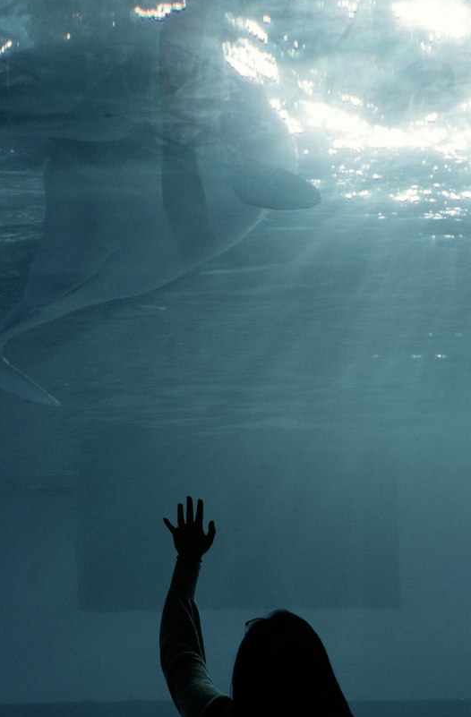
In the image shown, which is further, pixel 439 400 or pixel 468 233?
pixel 439 400

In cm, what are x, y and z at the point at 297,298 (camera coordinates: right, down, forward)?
(89, -85, 1422)

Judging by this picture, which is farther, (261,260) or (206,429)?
(206,429)

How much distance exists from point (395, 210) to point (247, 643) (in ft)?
29.1

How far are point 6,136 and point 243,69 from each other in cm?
226

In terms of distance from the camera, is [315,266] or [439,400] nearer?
[315,266]

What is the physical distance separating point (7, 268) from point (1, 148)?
145 inches

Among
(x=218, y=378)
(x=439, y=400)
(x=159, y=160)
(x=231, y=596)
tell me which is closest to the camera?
(x=159, y=160)

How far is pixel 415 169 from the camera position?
31.7ft

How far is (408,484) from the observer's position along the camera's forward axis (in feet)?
123

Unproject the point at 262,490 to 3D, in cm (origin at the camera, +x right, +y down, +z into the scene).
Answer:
(84, 408, 3047)

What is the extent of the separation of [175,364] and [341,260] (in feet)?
20.8

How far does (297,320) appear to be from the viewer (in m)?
15.5

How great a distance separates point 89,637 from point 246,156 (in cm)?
2207

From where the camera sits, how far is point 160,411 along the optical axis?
76.3 feet

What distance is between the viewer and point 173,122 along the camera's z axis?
25.4 ft

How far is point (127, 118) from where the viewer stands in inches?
303

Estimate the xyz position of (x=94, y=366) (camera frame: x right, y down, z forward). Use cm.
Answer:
(-255, 15, 1781)

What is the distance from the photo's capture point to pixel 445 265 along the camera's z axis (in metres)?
13.0

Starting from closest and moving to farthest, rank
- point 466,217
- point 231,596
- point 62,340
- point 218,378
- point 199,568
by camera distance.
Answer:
1. point 199,568
2. point 466,217
3. point 62,340
4. point 218,378
5. point 231,596

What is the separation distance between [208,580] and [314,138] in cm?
2300

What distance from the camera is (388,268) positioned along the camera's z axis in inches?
515

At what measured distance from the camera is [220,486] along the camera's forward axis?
100 feet
